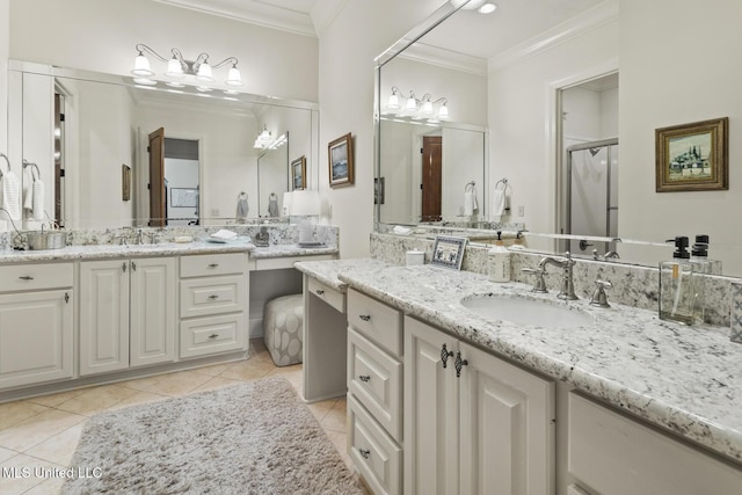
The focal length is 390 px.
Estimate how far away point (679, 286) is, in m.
0.959
